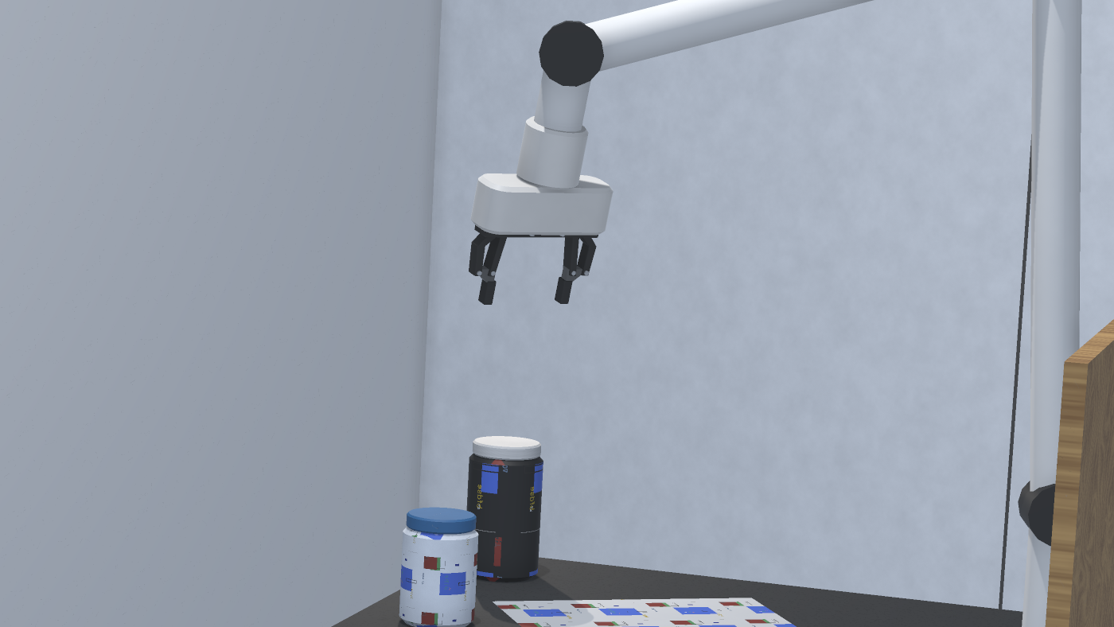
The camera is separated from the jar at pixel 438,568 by 3.00 metres.
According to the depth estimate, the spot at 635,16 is 2.75 metres from the camera.
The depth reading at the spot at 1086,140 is 5.41 metres.
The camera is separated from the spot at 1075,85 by 2.79 metres.
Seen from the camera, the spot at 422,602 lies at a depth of 3.00 metres.
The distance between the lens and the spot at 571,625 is 3.06 metres.
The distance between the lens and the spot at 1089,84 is 5.40 metres.
